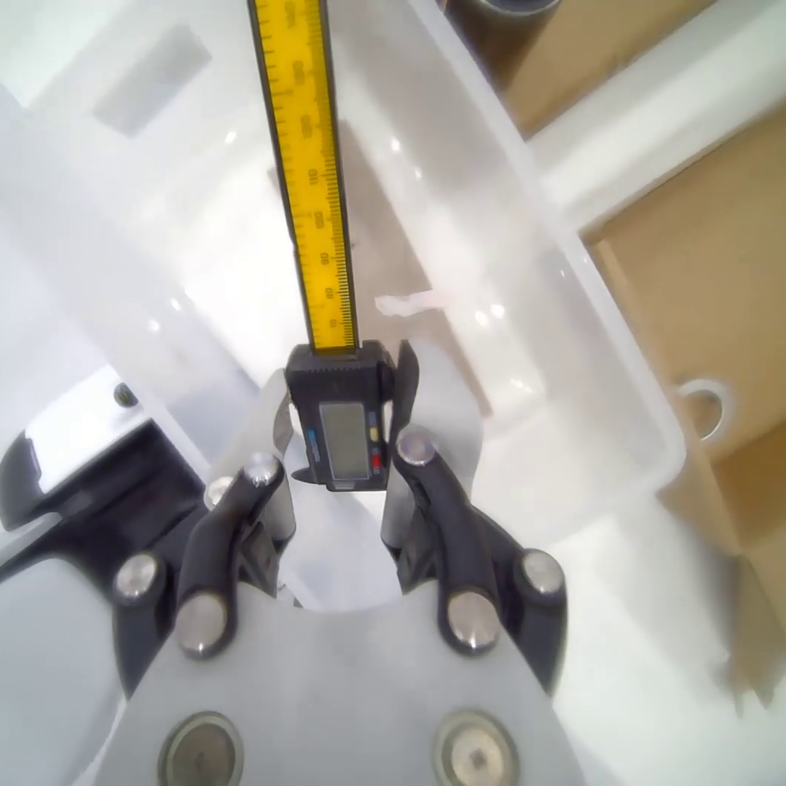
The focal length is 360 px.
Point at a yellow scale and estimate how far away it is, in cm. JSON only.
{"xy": [291, 33], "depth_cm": 7.0}
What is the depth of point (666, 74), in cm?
19.7
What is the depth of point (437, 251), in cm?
23.1
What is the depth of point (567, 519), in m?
0.27
